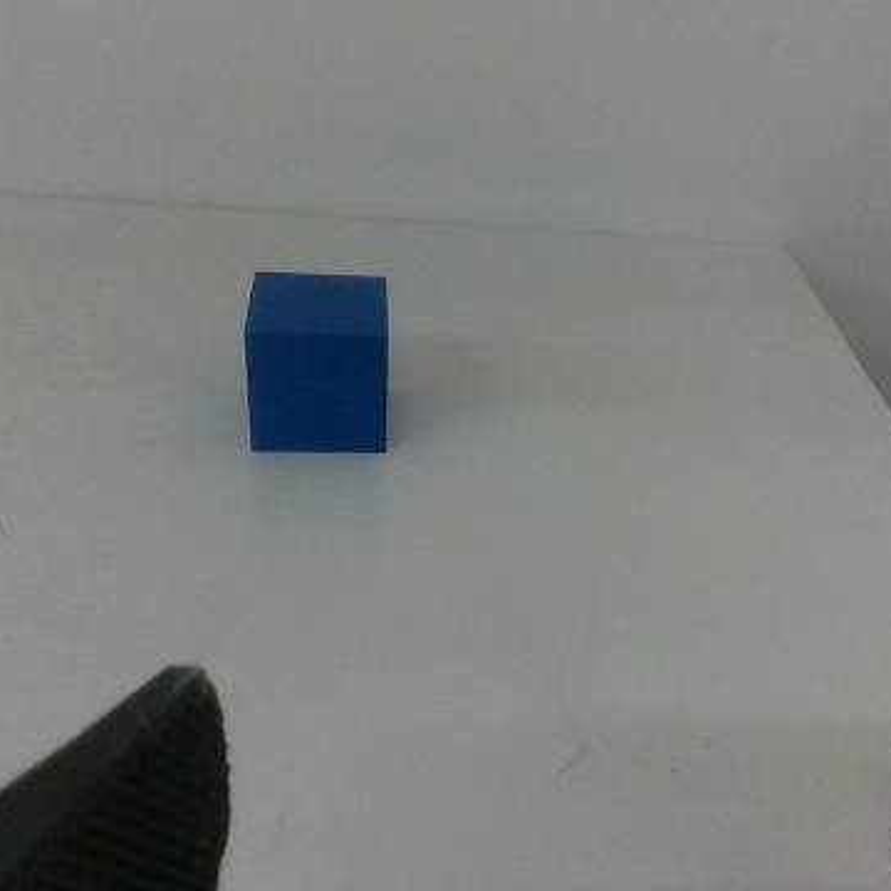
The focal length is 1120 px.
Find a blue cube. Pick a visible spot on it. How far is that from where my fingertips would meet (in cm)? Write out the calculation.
Where the fingertips would meet: pixel (564, 753), depth ~ 11.9 cm
Blue cube: pixel (318, 330), depth ~ 40.8 cm
Ahead = object depth - fingertip depth = 40.8 - 11.9 = 28.9 cm
Right of the fingertips ~ -7.2 cm
Down from the fingertips ~ -7.6 cm
Total distance = sqrt(ahead**2 + right**2 + down**2) = sqrt(28.9**2 + (-7.2)**2 + (-7.6)**2) = 30.7 cm
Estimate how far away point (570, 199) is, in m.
0.645
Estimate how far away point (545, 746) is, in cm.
31.0
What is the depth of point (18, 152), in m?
0.619
